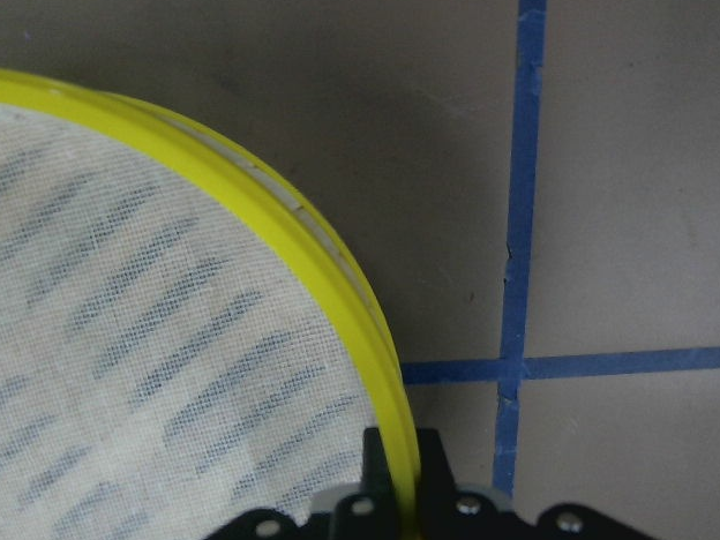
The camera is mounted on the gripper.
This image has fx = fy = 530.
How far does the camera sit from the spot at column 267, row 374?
roughly 17.9 centimetres
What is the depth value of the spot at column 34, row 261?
roughly 17.9 centimetres
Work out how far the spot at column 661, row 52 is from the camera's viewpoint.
roughly 19.1 centimetres
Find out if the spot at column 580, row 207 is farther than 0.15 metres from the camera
yes
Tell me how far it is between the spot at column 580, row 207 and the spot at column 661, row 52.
roughly 6.2 centimetres
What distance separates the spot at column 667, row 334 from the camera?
roughly 22.3 centimetres
